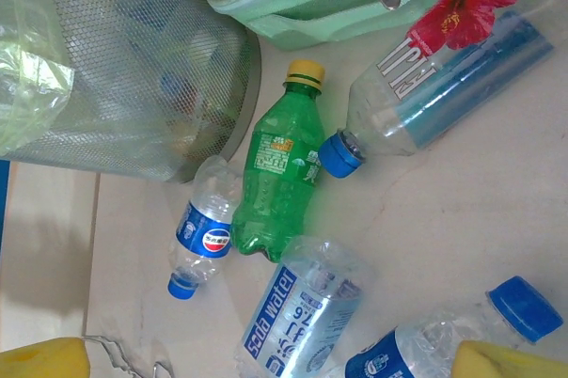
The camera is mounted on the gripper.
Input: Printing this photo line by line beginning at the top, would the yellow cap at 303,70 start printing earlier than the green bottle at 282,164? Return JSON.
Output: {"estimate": "yes"}
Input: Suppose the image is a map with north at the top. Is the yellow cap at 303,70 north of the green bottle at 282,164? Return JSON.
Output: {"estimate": "yes"}
